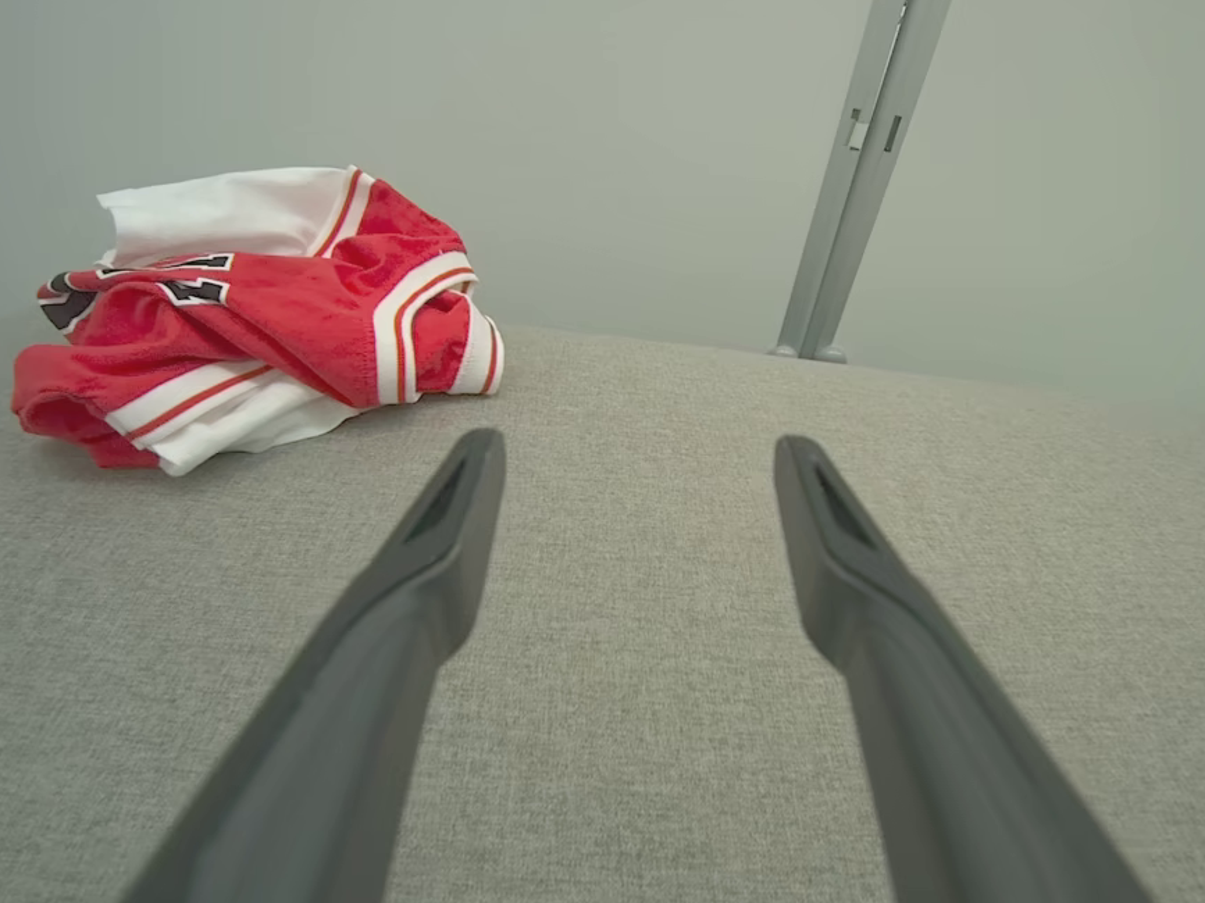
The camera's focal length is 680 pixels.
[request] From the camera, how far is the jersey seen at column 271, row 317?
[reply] About 262 mm from the camera.
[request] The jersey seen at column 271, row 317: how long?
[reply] That's around 196 mm.
